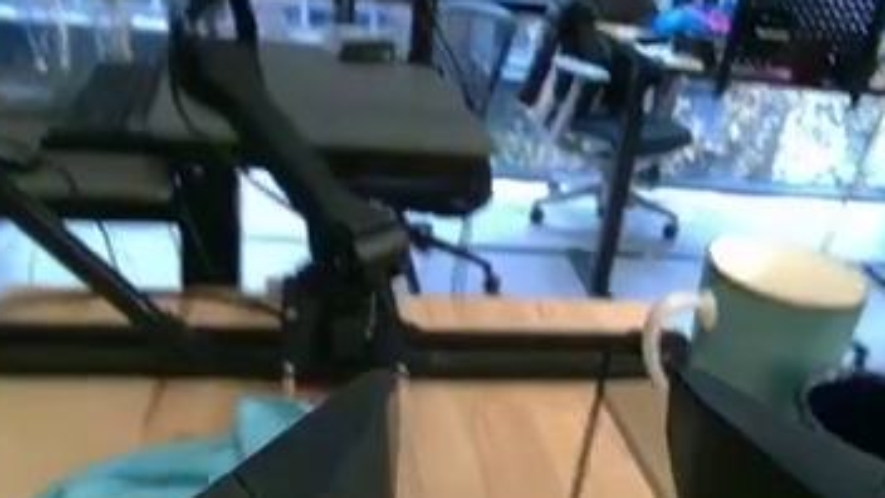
**Estimate the left/right move needed to align the gripper with the mug at (x=778, y=303). Use a full sentence.**
The lateral move that lines the hand up with the mug at (x=778, y=303) is 16.1 centimeters right.

**Estimate the left/right move needed to align the gripper with the handle at (x=682, y=300). Use a full sentence.**
The lateral move that lines the hand up with the handle at (x=682, y=300) is 11.8 centimeters right.

**With 10 centimeters more along my pointing direction, would I still be short of the mug at (x=778, y=303)? (Y/N)**
Y

**How much reach is still needed along the approach axis to get level with the handle at (x=682, y=300)? Use a full sentence.**
To be level with the handle at (x=682, y=300), the gripper must still advance 35.3 centimeters.

